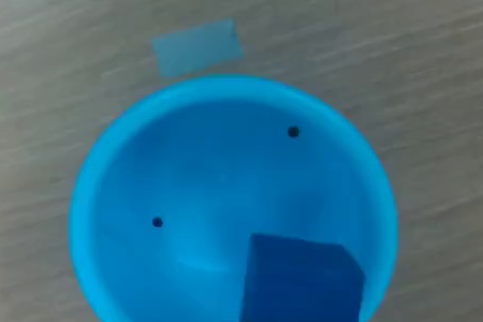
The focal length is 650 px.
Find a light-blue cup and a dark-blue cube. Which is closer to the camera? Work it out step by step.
Light-blue cup: at (180, 190), depth: about 27.1 cm
Dark-blue cube: at (301, 305), depth: about 15.6 cm
Compare the depths: 15.6 < 27.1
Answer: dark-blue cube
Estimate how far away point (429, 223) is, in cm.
27.3
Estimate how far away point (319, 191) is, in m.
0.252
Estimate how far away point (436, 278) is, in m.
0.279
